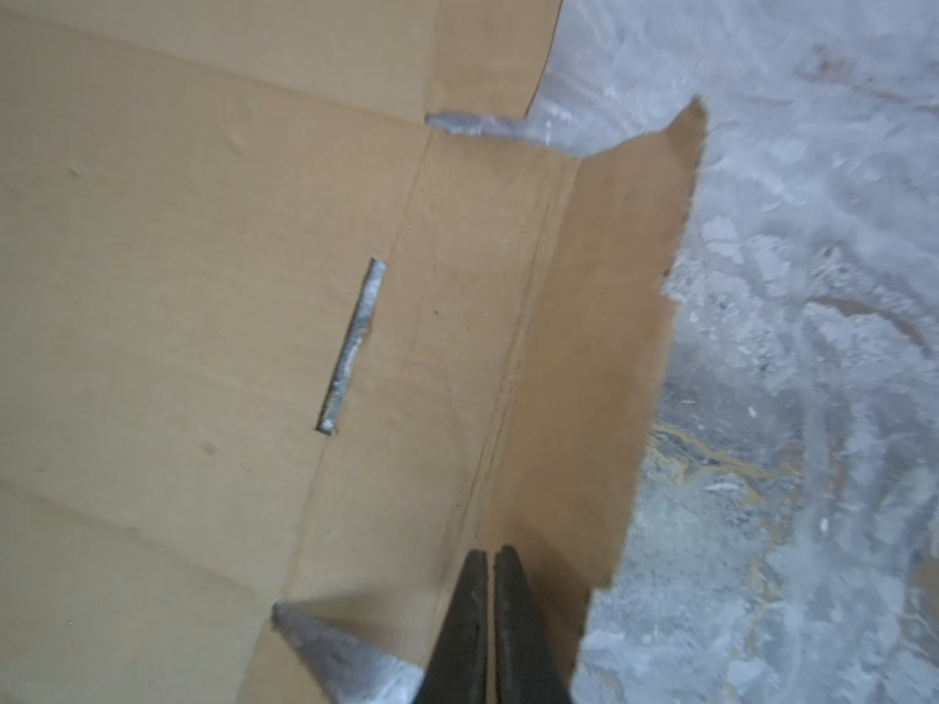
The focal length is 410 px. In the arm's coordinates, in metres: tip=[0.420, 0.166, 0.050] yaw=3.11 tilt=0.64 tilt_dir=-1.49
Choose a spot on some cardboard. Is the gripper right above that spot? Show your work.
Cardboard: at (171, 207)
Spot straight below the gripper: (492, 535)
Offset right in the picture: about -0.119 m
Offset up in the picture: about 0.105 m
Picture right, in the arm's axes = (cos(yaw), sin(yaw)) = (cos(3.11), sin(3.11)) = (-1.000, 0.032)
Picture up, in the arm's axes = (-sin(yaw), cos(yaw)) = (-0.032, -1.000)
Move = offset right * picture right + offset up * picture up = -0.119 * (-1.000, 0.032) + 0.105 * (-0.032, -1.000) = (0.116, -0.109) m
New position = tip + move = (0.420, 0.166) + (0.116, -0.109) = (0.536, 0.057) m
Distance to move = sqrt(0.116^2 + (-0.109)^2) = 0.159 m
Lined up (within 0.02 m)? 0.159 >= 0.02, so no
